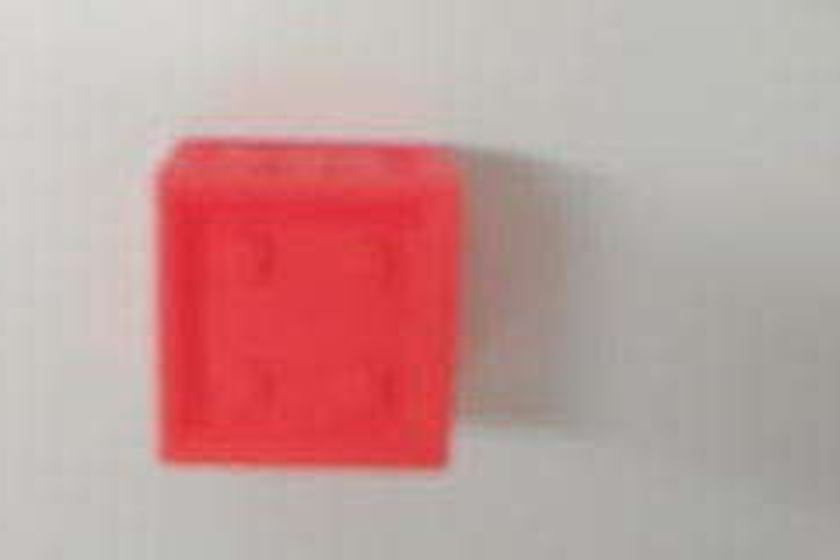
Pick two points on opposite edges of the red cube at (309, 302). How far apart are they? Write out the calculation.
Actual span ~ 5.3 cm
Edge pixels: (162, 302), (456, 302)
Apparent span = 456 - 162 = 294 px
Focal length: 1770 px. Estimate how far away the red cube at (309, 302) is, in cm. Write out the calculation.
Distance = focal length * actual span / apparent span = 1770 * 5.3 / 294 = 31.9 cm
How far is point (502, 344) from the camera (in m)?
0.37
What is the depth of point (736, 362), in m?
0.37
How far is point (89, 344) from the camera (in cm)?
37.3
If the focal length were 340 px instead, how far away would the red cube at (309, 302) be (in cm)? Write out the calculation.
Distance = focal length * actual span / apparent span = 340 * 5.3 / 294 = 6.1 cm
